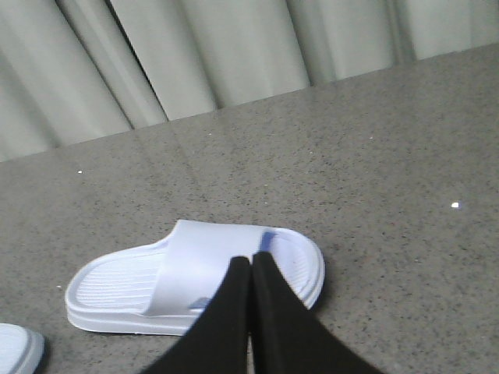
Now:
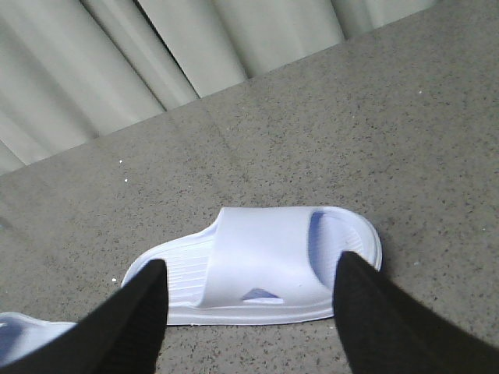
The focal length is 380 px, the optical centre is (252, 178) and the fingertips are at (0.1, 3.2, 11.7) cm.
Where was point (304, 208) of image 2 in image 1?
[257, 227]
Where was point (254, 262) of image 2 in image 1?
[203, 272]
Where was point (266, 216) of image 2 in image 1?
[219, 231]
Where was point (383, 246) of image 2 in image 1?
[326, 269]
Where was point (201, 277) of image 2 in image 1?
[150, 288]
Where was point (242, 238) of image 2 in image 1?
[194, 249]
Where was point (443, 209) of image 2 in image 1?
[382, 239]
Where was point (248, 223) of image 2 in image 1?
[202, 235]
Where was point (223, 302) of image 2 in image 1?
[169, 310]
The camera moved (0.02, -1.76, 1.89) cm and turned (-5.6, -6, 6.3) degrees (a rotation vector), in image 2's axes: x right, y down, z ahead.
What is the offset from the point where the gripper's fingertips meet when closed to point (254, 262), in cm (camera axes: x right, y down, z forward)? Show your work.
Same point in image 1: (203, 272)
Lens distortion: small
Without the rotation = (203, 272) rotated by (5.6, 6, -6.3) degrees = (252, 235)
Parallax in y = 235 − 262 = -27 px
Pixels from centre = 235 − 178 = 57 px
Depth = (focal length × move down − pixels from centre × move ahead) ÷ parallax = (380 × (-1.76) − 57 × 1.89) ÷ (-27) = (-668.8 − 107.73) ÷ (-27) = -776.53 ÷ (-27) = 28.8 cm
Right of the camera = (x − centre x) × depth ÷ focal length = (254 − 252) × 28.8 ÷ 380 = 0.2 cm
Down from the camera = (y − centre y) × depth ÷ focal length = (262 − 178) × 28.8 ÷ 380 = 6.4 cm
Offset = (right, down, depth) − fingertips = (0.2, 6.4, 28.8) − (0.1, 3.2, 11.7) = (0.1, 3.2, 17.1) cm
Would closing now pinch that exact spot? no
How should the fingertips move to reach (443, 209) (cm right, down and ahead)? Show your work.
Same point in image 1: (382, 239)
Lens distortion: small
Without the rotation = (382, 239) rotated by (5.6, 6, -6.3) degrees = (431, 186)
Parallax in y = 186 − 209 = -23 px
Pixels from centre = 186 − 178 = 8 px
Depth = (focal length × move down − pixels from centre × move ahead) ÷ parallax = (380 × (-1.76) − 8 × 1.89) ÷ (-23) = (-668.8 − 15.12) ÷ (-23) = -683.92 ÷ (-23) = 29.7 cm
Right of the camera ≈ 14.7 cm
Down from the camera ≈ 2.3 cm
Offset = (right, down, depth) − fingertips = (14.7, 2.3, 29.7) − (0.1, 3.2, 11.7) = (14.6, -0.9, 18.0) cm
Would closing now pinch that exact spot? no
